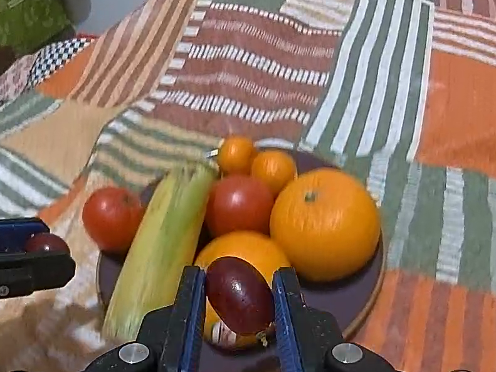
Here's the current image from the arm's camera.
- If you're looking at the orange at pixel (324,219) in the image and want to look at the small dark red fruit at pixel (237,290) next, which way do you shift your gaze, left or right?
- left
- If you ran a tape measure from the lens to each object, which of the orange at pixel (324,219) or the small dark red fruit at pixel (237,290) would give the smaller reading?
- the small dark red fruit
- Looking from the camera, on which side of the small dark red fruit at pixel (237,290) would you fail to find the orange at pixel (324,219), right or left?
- left
